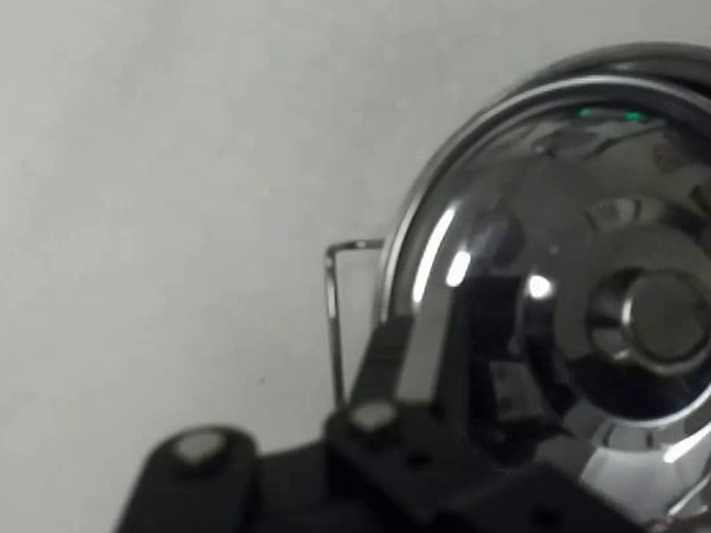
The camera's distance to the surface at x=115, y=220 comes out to 9.0 inches.
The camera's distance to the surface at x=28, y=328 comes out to 9.2 inches.
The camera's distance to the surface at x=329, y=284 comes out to 8.7 inches.
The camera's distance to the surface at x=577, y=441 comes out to 6.9 inches.
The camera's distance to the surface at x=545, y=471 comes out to 3.9 inches.
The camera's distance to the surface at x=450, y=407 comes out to 5.0 inches.
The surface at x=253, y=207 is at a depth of 8.8 inches.
